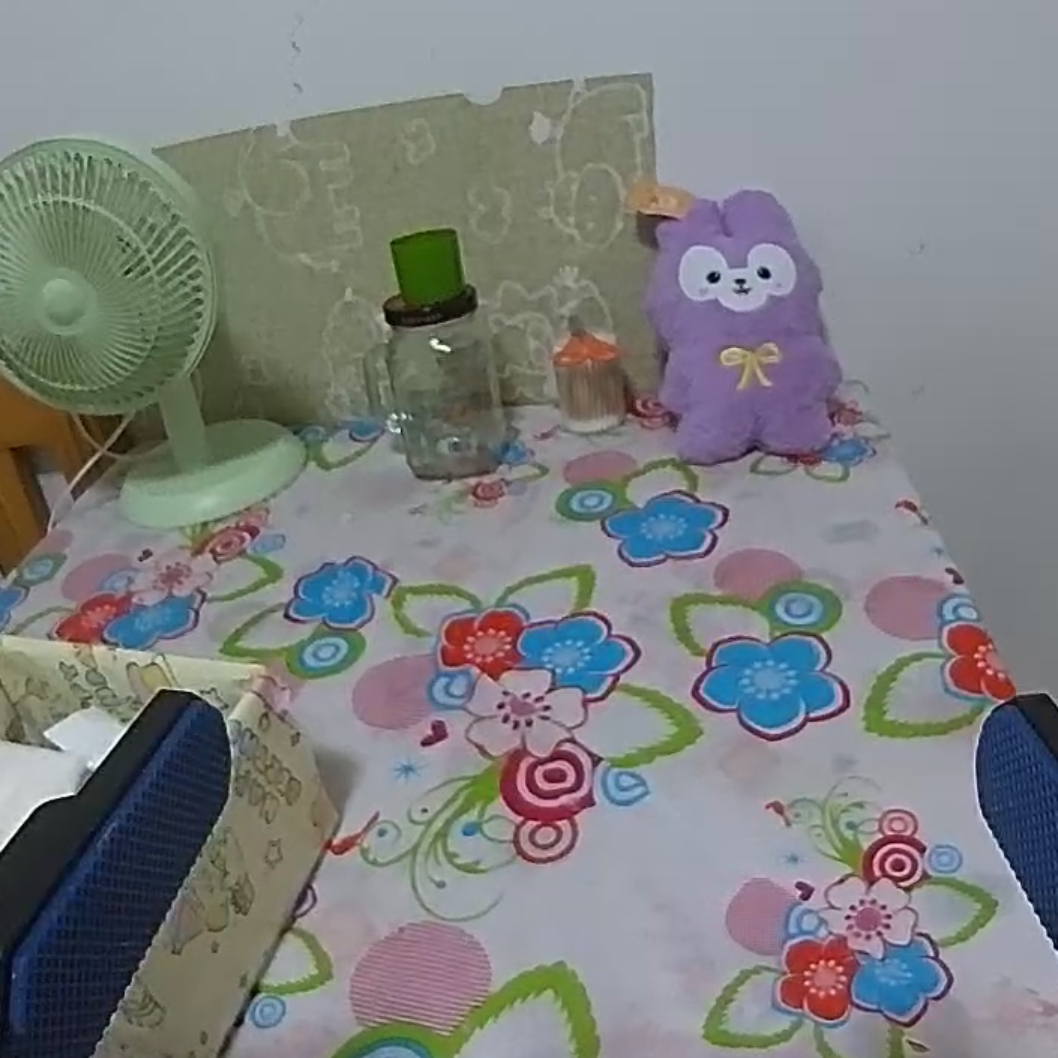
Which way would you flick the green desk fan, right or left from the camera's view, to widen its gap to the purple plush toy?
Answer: left
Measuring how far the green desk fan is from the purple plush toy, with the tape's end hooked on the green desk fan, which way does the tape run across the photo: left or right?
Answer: right
